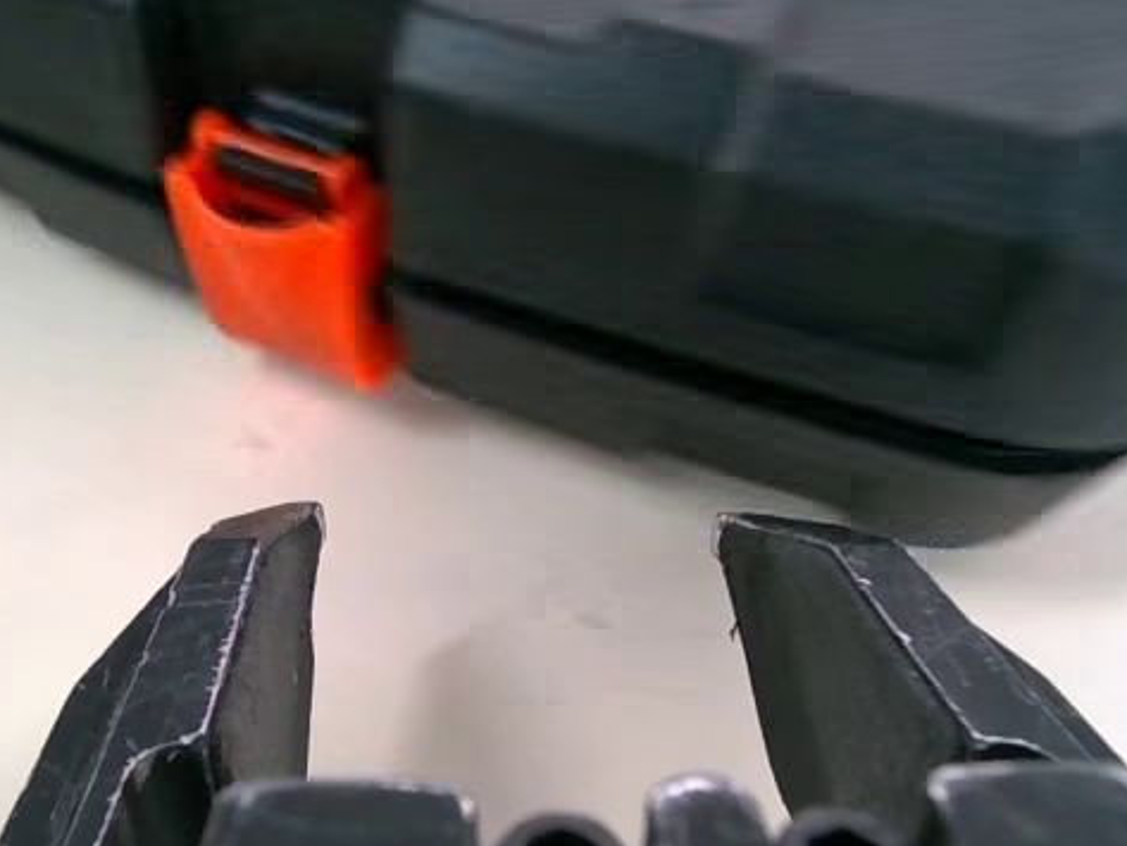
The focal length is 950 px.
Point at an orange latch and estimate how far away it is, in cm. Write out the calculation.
Pixel: (277, 225)
Endpoints: (169, 213), (385, 281)
Size in pixels = √((385 - 169)² + (281 - 213)²) = 226 px
True size ≈ 3.1 cm
Distance = focal length × true size / size in pixels = 950 × 3.1 / 226 = 13.0 cm
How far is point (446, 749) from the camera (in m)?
0.115
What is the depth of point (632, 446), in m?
0.134
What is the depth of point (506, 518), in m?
0.133
